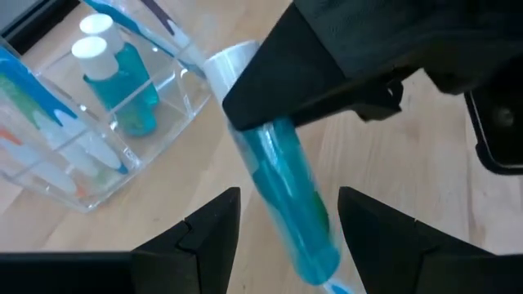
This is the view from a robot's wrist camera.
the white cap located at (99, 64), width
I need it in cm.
2.1 cm
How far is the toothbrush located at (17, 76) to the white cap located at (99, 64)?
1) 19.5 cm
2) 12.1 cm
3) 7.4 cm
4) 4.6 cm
4)
